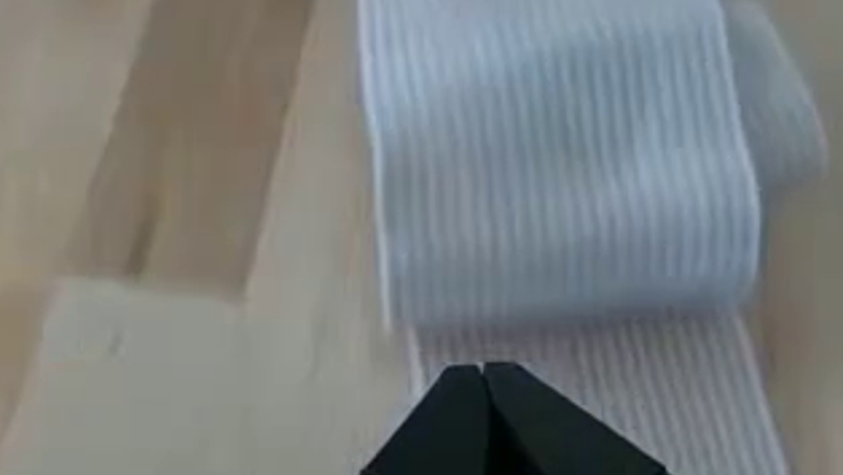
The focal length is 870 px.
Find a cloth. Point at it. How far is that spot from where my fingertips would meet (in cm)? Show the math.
Where the fingertips would meet: pixel (473, 403), depth ~ 11.0 cm
Cloth: pixel (591, 111), depth ~ 18.7 cm
Ahead = object depth - fingertip depth = 18.7 - 11.0 = 7.7 cm
Right of the fingertips ~ 3.3 cm
Down from the fingertips ~ -4.9 cm
Distance = sqrt(ahead**2 + right**2 + down**2) = sqrt(7.7**2 + 3.3**2 + (-4.9)**2) = 9.7 cm
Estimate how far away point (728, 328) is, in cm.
19.8
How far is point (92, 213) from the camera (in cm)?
21.0
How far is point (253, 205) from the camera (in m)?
0.211
